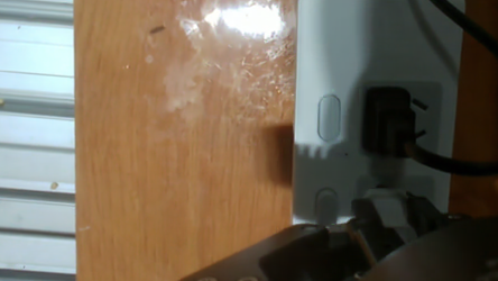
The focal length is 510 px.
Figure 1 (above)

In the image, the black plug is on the right.
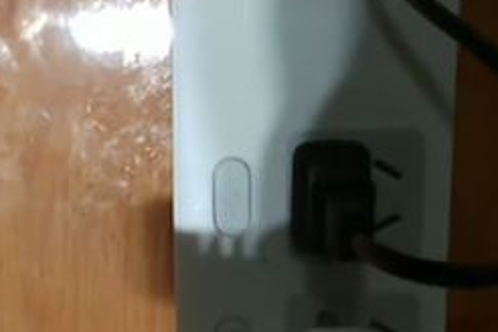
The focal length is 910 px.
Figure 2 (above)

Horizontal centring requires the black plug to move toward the left.
